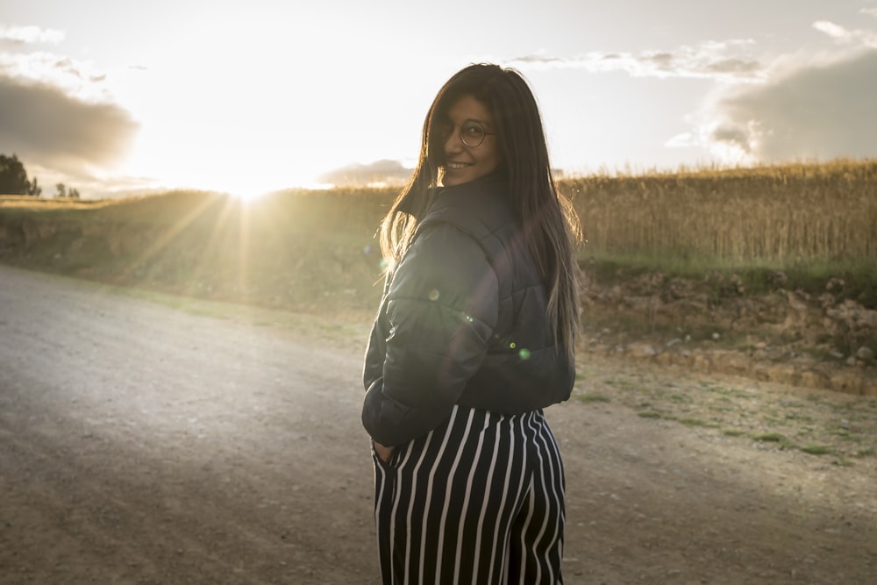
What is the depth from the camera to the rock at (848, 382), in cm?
812.5
